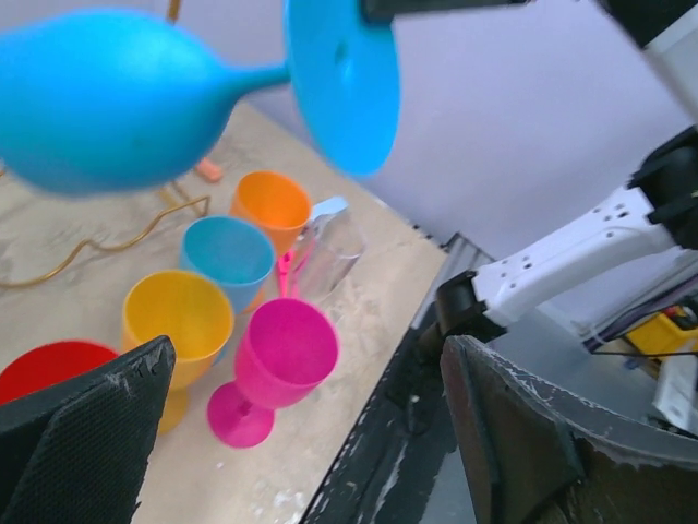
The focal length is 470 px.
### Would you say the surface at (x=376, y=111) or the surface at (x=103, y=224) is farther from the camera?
The surface at (x=103, y=224).

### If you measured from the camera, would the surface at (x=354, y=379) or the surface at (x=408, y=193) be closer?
The surface at (x=354, y=379).

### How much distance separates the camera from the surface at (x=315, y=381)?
~40.2 cm.

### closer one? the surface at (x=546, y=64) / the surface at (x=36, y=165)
The surface at (x=36, y=165).

